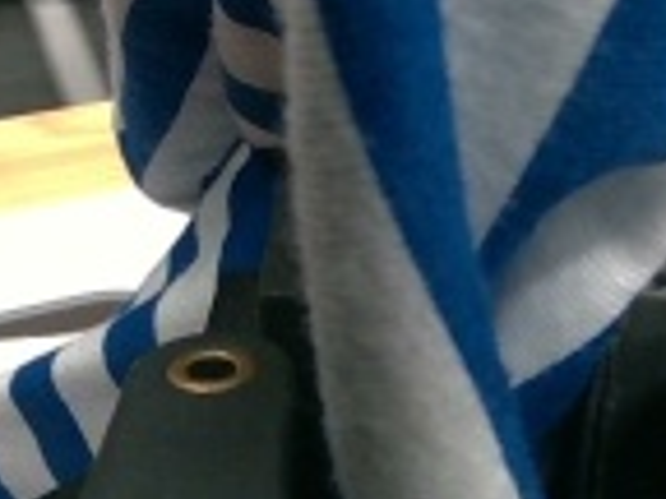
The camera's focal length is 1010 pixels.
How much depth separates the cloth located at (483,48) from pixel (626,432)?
2.0 cm behind.
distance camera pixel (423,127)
Approximately 6.2 cm.
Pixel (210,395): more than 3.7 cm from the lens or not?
Yes.
